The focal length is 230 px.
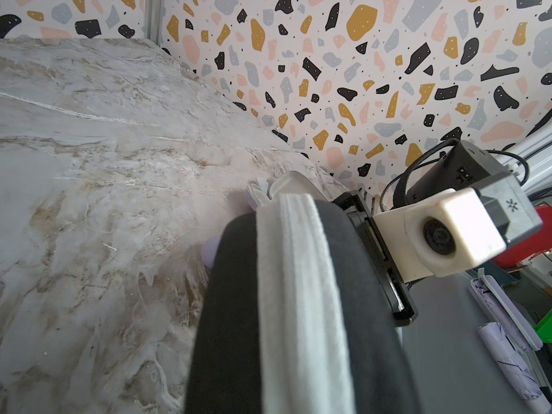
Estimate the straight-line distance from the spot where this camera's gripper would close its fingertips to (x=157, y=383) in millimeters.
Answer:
211

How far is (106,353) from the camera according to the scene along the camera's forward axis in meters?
0.228

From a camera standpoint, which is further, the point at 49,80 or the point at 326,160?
the point at 326,160

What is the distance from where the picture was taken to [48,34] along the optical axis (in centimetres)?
50.2

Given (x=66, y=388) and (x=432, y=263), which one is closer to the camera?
(x=432, y=263)

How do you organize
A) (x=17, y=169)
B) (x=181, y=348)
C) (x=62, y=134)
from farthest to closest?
(x=62, y=134) → (x=17, y=169) → (x=181, y=348)

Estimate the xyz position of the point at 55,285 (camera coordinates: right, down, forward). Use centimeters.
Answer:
(-22.2, 7.4, 24.4)

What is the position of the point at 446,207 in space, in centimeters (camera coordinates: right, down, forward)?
(8.2, 0.0, 10.8)

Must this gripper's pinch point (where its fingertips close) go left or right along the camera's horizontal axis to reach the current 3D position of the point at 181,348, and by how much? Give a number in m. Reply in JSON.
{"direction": "left", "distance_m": 0.107}

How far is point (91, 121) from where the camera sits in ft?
1.308

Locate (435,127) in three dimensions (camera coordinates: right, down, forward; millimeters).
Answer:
(399, -185, 565)

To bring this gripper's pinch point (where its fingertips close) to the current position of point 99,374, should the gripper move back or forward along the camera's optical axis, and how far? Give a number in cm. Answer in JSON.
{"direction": "forward", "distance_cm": 12.3}

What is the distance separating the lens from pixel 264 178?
1.674 feet

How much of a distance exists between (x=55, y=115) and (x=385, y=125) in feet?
2.180

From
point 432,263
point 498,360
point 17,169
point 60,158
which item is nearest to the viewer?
point 432,263

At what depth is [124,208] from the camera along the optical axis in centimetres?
32.7

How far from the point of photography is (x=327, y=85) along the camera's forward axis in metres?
0.603

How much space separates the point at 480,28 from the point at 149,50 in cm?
75.6

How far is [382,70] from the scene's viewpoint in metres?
0.549

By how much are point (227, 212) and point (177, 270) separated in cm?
12.7

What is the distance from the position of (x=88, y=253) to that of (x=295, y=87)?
566mm

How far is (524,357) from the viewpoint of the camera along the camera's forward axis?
0.560m

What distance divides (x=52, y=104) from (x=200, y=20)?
420mm

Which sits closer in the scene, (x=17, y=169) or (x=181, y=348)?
(x=181, y=348)

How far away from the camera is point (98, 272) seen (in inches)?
10.52

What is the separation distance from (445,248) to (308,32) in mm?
608

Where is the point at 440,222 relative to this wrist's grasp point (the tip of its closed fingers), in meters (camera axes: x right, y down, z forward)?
(0.079, -0.046, 0.020)
